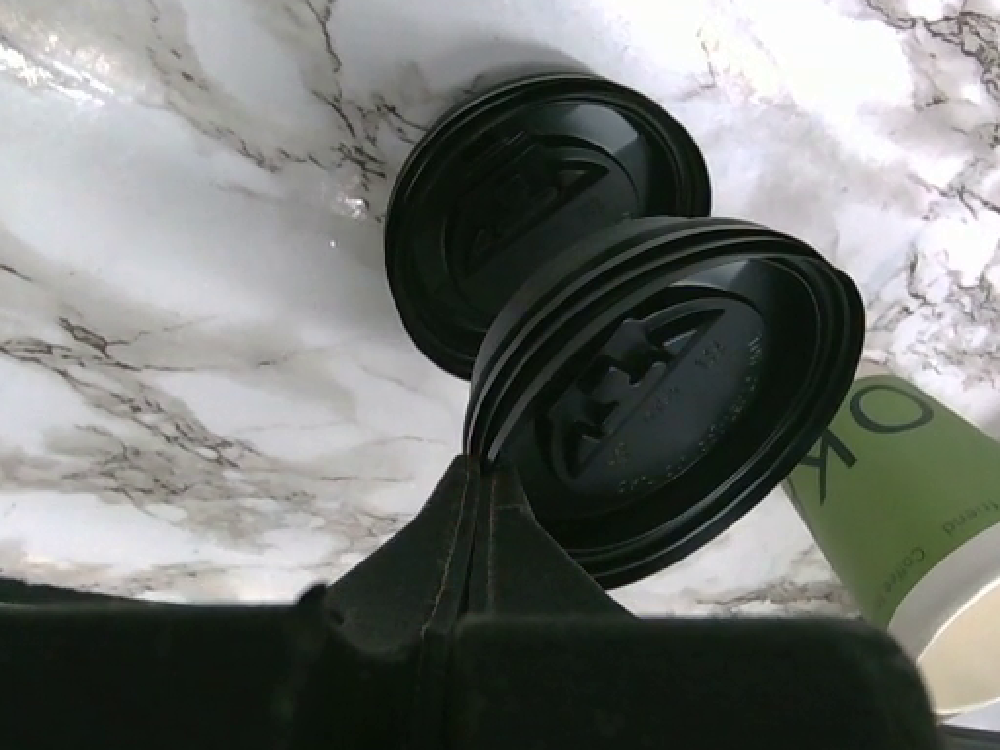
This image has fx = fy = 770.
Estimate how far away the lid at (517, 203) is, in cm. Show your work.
Physical size ≈ 8.5 cm
Edge pixels: (391, 289), (661, 107)
Apparent size = √((661 − 391)² + (289 − 107)²) = 326 px
Distance = focal length × physical size / apparent size = 770 × 8.5 / 326 = 20.1 cm
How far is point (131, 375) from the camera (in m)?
0.225
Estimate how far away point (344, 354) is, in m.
0.241
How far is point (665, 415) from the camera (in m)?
0.170
